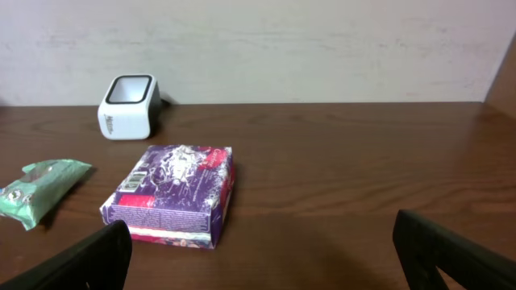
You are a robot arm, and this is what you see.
Suppose an object were set at the exact midpoint of the packet at 40,189 and the scanner. Would it show up right of the packet at 40,189 in the image?
yes
To move the scanner closer to the middle of the picture, which way would it have to go, left or right?
right
If a lamp at the camera lit two equally pale objects, which would get less light, the scanner or the packet at 40,189?
the scanner
Are both of these false from the camera's view: 'the packet at 40,189 is left of the gripper' and 'the gripper is right of the packet at 40,189'?
no
When handing tools across in bottom-to-top image order, which of the packet at 40,189 or the scanner passes over first?
the packet
